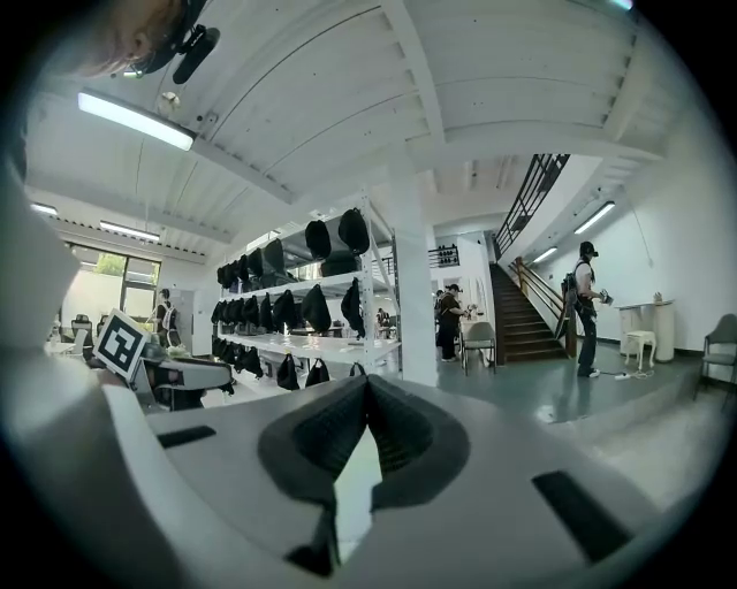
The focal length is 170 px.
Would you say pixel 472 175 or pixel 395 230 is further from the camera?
pixel 472 175

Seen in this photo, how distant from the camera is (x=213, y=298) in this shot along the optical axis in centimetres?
371.9

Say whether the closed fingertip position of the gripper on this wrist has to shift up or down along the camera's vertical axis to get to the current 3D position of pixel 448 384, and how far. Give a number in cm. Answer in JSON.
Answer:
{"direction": "down", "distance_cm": 112.3}

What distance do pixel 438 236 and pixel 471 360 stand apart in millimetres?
5184

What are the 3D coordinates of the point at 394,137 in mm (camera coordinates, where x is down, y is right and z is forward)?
(-1468, 248, 1310)

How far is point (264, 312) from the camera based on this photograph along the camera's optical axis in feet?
3.651

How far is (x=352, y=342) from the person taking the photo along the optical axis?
3.875 feet

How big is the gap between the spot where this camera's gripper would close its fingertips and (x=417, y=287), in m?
1.150

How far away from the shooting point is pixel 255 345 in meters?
1.196

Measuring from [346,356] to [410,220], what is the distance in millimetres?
1076

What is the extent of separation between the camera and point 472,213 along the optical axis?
5.434 meters

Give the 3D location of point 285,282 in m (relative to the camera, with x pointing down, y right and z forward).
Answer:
(-0.092, -0.756, 1.491)

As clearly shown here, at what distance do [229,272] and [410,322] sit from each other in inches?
69.11

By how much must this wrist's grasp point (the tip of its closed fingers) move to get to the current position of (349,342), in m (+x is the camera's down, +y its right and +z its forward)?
(0.289, -0.121, 1.058)

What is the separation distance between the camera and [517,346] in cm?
234.5

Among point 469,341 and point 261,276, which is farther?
point 469,341

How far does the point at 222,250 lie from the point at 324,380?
401.1cm

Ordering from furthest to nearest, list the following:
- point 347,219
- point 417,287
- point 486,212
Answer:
1. point 486,212
2. point 417,287
3. point 347,219

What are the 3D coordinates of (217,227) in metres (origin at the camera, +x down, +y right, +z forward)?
(-1.217, -2.804, 2.514)

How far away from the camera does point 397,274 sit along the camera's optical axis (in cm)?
125.8

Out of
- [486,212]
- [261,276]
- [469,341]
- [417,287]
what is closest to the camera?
[417,287]

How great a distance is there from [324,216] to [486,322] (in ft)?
7.537

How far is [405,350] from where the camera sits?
1.156 meters

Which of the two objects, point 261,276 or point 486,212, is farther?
point 486,212

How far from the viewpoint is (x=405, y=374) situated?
113.3 cm

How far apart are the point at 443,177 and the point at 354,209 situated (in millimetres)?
5716

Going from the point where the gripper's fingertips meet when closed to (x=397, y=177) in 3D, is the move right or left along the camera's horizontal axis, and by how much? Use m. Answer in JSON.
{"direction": "right", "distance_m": 0.266}
